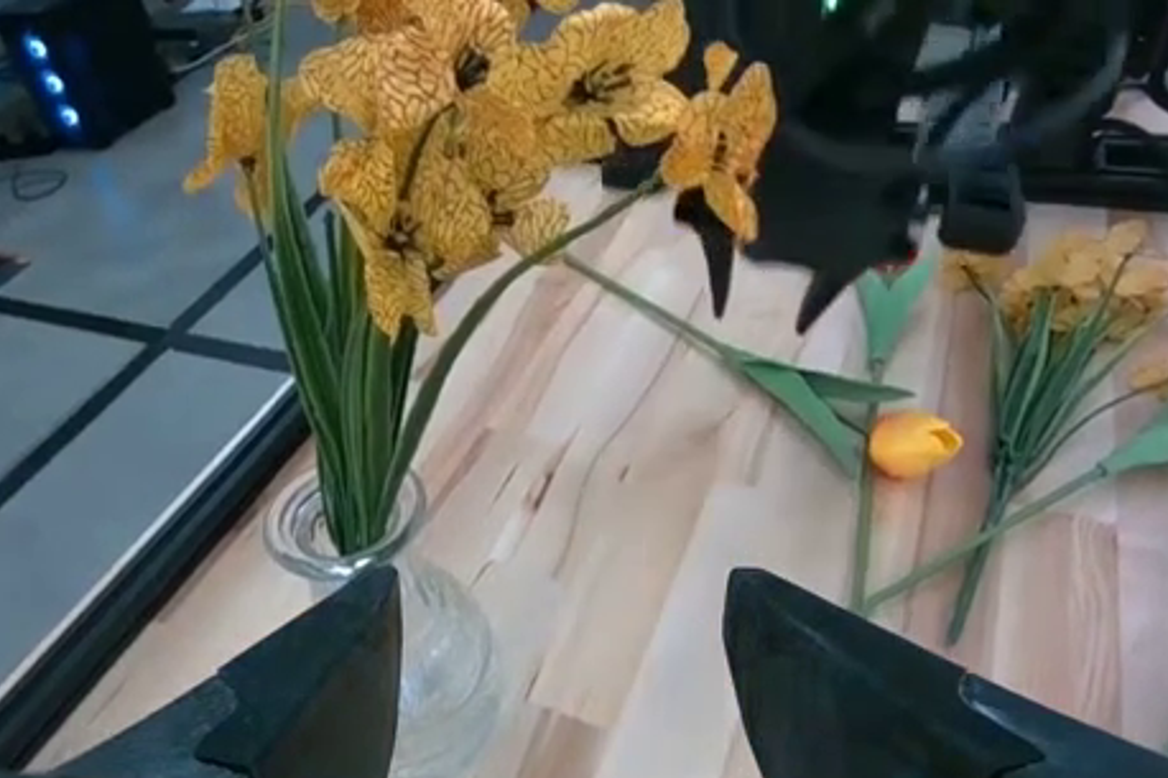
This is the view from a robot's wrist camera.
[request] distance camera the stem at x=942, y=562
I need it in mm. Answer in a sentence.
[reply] The stem at x=942, y=562 appears at a camera distance of 368mm.
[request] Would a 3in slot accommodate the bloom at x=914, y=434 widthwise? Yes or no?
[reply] Yes
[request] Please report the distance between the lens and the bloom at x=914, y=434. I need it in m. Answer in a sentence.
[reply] In this image, the depth of the bloom at x=914, y=434 is roughly 0.391m.
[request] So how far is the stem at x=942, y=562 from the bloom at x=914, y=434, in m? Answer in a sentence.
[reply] From the stem at x=942, y=562 to the bloom at x=914, y=434 it is 0.062m.
